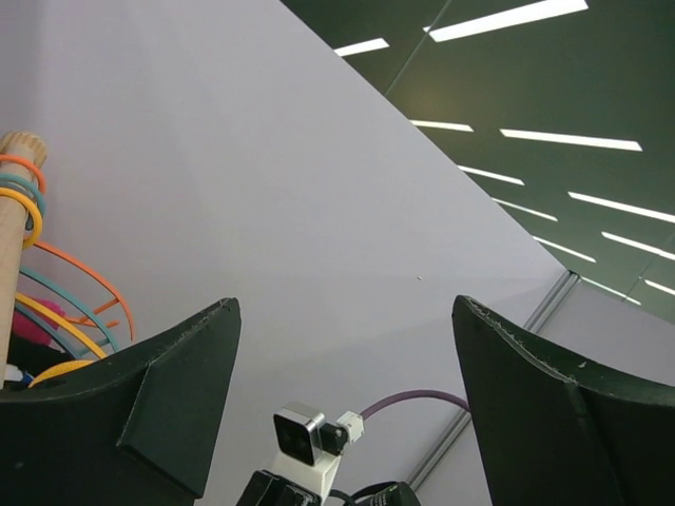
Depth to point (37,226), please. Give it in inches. approx. 15in
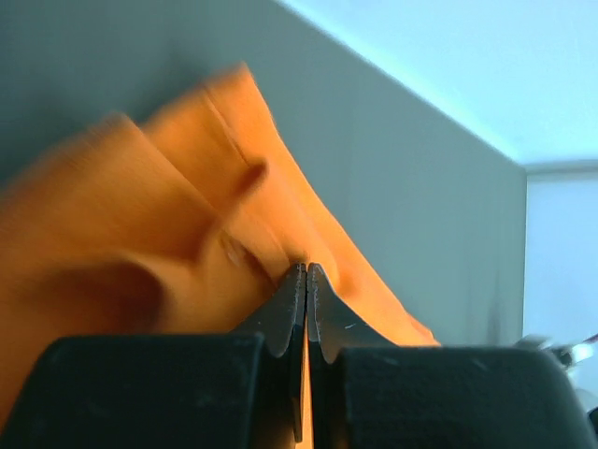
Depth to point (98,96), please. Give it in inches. approx. 4in
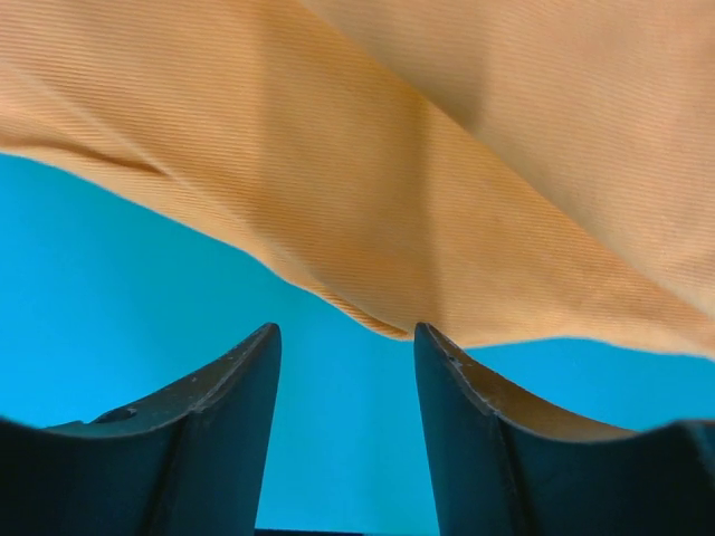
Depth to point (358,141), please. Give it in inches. approx. 5in
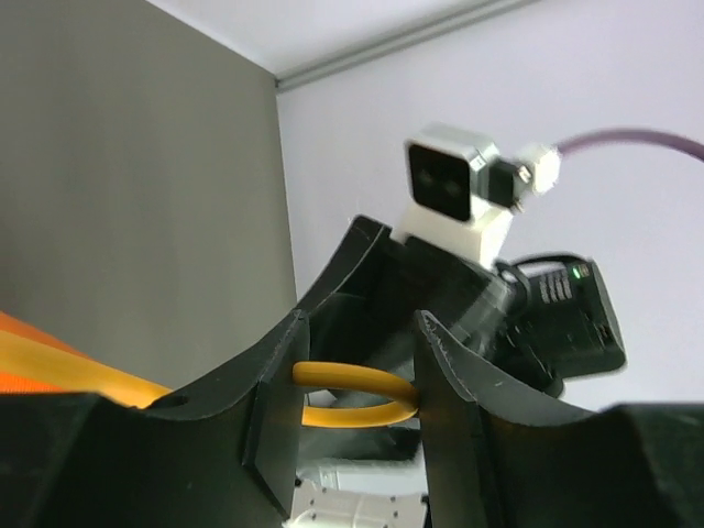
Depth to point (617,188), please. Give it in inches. approx. 27in
